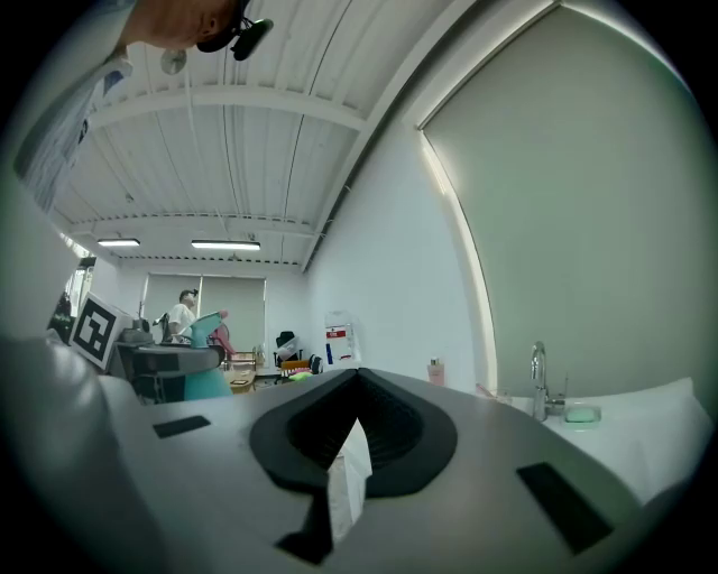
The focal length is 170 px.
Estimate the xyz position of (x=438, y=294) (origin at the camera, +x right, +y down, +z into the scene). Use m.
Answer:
(0.373, 0.044, 0.760)

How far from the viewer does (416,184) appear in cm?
90.3

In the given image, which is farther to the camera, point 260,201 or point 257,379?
point 257,379

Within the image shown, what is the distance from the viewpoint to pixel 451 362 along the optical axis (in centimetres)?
65.8

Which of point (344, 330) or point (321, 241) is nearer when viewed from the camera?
point (344, 330)

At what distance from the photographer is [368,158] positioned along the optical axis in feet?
4.86

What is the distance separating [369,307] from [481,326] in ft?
2.78

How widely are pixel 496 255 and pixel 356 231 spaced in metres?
1.27

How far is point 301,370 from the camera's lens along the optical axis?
2439 millimetres

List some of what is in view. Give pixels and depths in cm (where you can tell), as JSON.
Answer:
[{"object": "bottle", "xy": [436, 372], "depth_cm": 60.8}, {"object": "thin white tissue", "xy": [346, 483]}]

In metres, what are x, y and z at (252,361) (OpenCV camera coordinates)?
(-2.460, 1.778, 3.357)

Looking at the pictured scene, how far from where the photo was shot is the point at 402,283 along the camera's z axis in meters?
1.01

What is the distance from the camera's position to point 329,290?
7.951ft

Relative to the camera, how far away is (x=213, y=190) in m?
1.64

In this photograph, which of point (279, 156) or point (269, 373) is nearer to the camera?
point (279, 156)

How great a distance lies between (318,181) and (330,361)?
2031 mm

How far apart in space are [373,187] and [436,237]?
91.0cm

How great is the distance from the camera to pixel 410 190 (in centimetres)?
95.8
